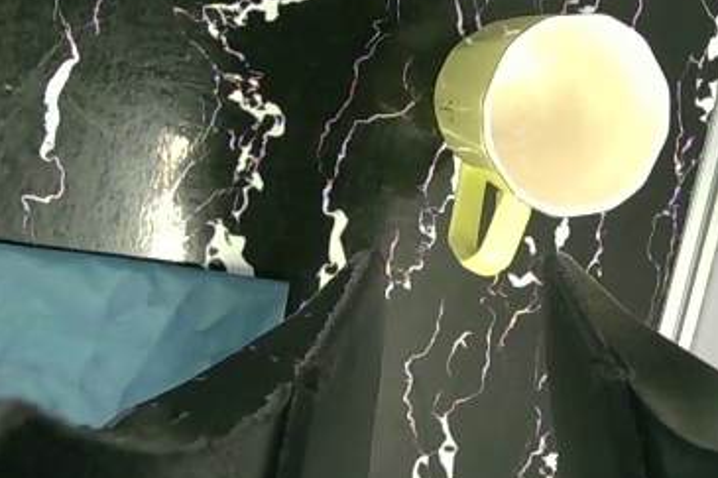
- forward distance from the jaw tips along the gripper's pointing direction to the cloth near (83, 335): 3.8 inches.
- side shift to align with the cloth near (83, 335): Left by 7.3 inches.
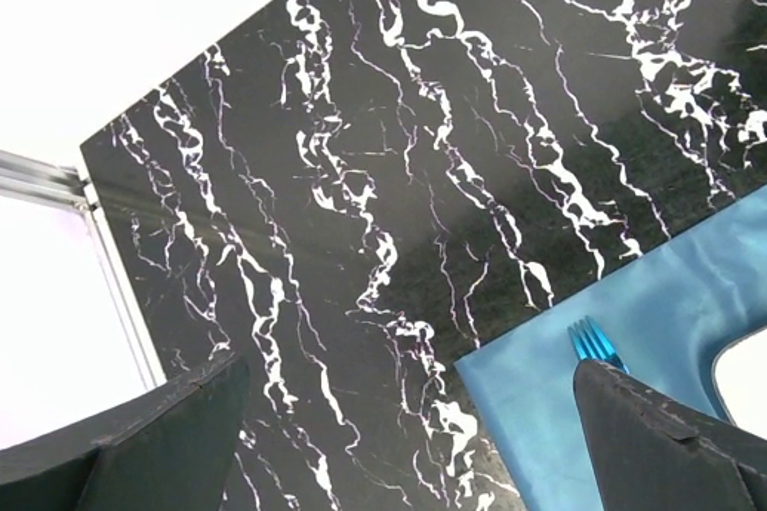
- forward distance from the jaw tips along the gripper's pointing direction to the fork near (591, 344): 6.4 inches.
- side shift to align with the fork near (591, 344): Right by 4.9 inches.
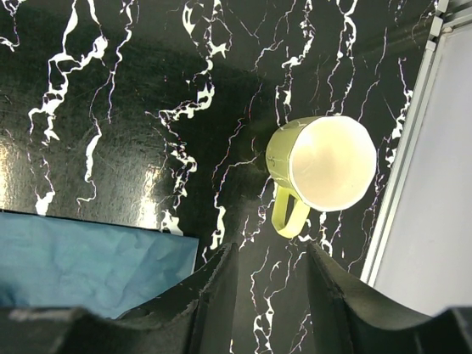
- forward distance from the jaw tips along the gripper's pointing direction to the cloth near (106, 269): 3.8 inches.
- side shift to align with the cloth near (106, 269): Left by 7.1 inches.
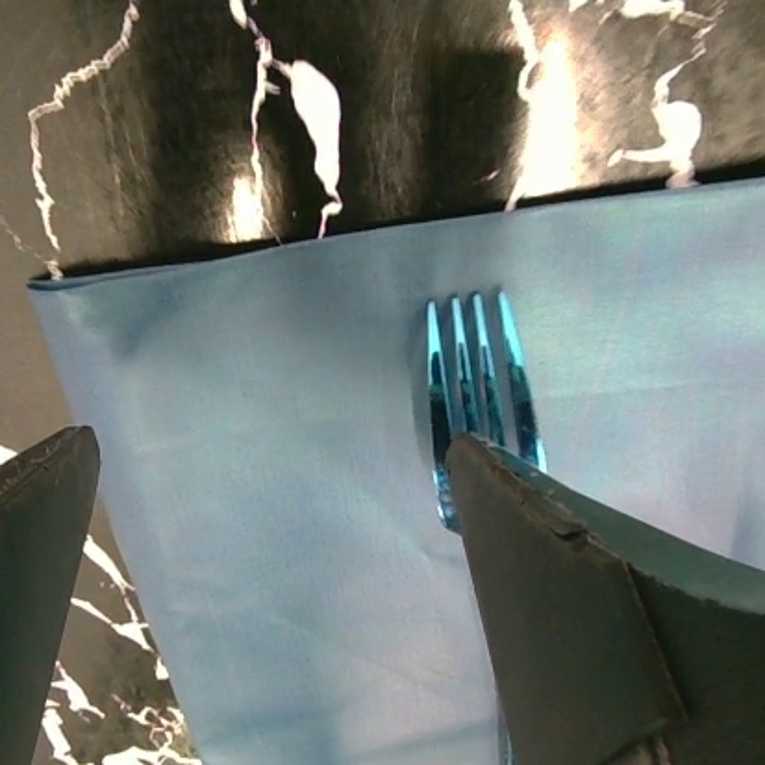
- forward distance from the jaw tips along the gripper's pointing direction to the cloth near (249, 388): 1.1 inches.
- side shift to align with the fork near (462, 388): Right by 1.7 inches.
